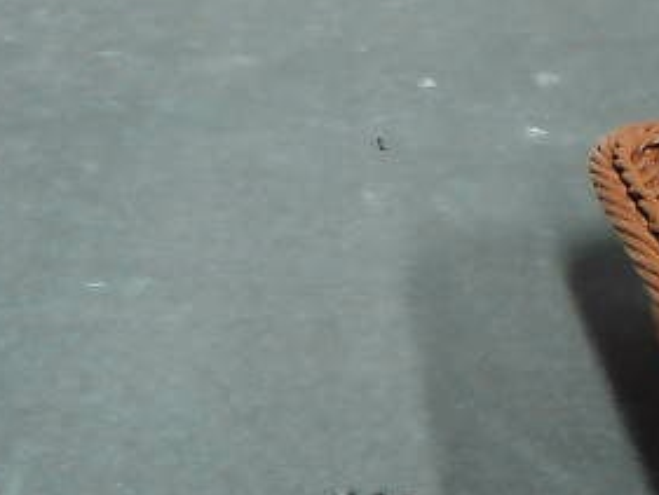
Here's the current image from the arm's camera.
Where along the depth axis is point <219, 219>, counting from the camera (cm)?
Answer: 45.6 cm
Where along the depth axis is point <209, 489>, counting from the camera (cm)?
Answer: 30.9 cm
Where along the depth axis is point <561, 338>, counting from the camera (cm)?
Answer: 37.2 cm
